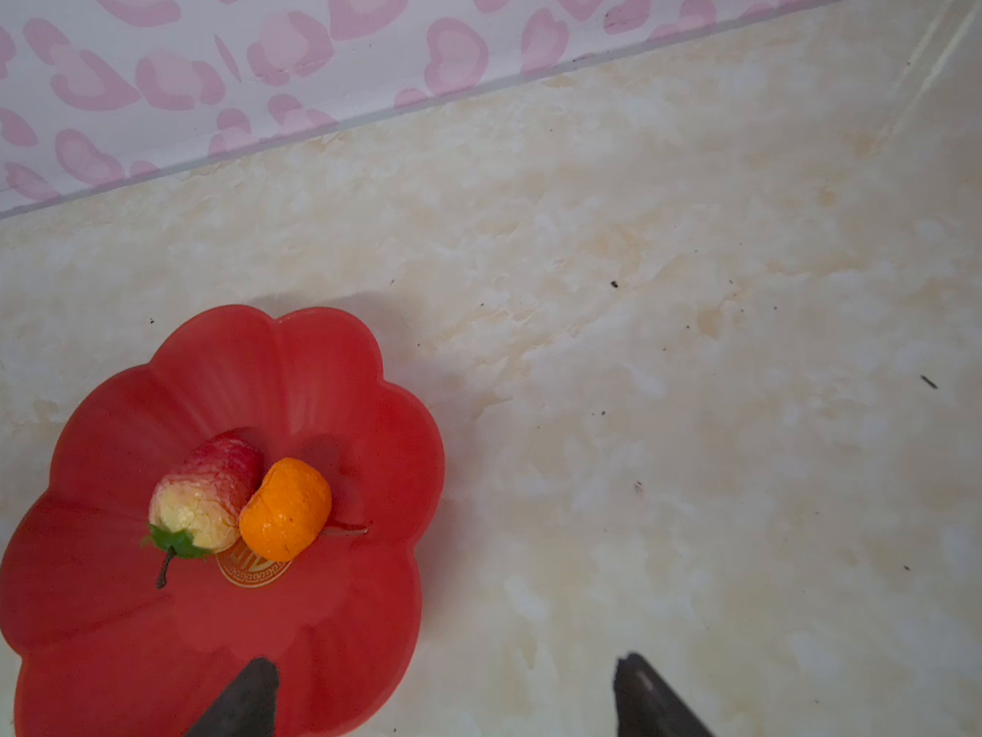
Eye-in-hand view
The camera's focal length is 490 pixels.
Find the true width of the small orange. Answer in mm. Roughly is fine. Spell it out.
Thirty-nine millimetres.
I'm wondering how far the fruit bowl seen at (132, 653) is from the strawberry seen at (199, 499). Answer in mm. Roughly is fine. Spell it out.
Ninety millimetres.
